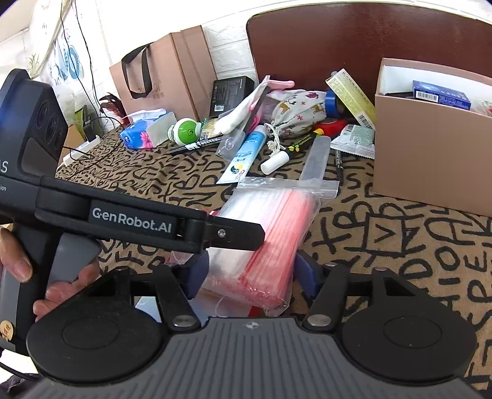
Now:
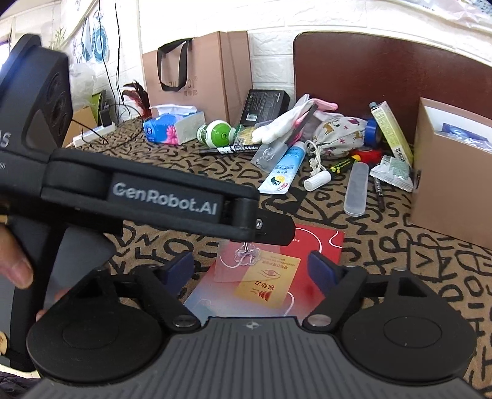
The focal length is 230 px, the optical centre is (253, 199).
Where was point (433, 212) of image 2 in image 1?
[395, 180]
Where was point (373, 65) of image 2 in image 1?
[328, 34]
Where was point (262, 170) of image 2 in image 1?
[225, 159]
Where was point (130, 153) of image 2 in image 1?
[113, 163]
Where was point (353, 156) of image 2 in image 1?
[315, 131]
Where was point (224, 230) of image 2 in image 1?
moved
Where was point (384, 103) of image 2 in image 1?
[342, 70]
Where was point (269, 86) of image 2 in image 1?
[232, 73]
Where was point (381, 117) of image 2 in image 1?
[337, 86]
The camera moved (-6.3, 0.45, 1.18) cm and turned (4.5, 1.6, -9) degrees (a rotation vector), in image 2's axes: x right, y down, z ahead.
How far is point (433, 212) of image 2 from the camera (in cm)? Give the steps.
In image 1: (395, 180)
Lens distortion: too large to triangulate
Estimated depth: about 20.9 cm
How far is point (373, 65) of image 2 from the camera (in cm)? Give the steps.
In image 1: (328, 34)
Lens distortion: too large to triangulate
Estimated depth: about 36.7 cm
